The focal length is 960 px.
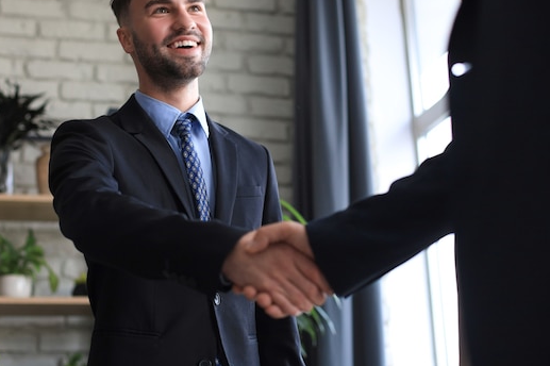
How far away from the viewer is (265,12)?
435 centimetres

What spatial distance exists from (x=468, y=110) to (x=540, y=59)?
10 centimetres

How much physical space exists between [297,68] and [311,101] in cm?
31

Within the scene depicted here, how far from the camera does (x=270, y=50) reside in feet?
14.1

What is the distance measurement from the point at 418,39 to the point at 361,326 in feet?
4.54

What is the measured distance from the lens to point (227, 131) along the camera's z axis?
7.04 feet

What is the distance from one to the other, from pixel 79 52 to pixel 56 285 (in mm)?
1050

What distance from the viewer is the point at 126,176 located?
1.87 meters

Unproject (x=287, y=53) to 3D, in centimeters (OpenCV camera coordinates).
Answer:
(6, -59, 433)

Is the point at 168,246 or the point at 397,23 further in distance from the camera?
the point at 397,23

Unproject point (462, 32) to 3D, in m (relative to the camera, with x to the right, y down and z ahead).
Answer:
(0.23, -0.18, 1.16)

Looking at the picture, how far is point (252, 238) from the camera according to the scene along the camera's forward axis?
168cm

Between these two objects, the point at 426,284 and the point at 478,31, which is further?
the point at 426,284

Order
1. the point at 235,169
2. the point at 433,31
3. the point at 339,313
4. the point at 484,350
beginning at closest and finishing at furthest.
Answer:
the point at 484,350 → the point at 235,169 → the point at 339,313 → the point at 433,31

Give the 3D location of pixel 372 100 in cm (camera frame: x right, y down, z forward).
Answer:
(42, -35, 409)

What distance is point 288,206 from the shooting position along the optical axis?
11.4 ft

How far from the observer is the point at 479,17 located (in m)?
1.14

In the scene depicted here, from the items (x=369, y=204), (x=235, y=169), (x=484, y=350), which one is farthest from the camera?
(x=235, y=169)

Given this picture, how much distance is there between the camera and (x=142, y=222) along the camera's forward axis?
1643 mm

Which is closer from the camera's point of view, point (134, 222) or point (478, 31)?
point (478, 31)

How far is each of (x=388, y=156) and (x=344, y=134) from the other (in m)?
0.36

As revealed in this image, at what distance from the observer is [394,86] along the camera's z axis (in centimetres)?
415

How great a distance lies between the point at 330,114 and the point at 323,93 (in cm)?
9
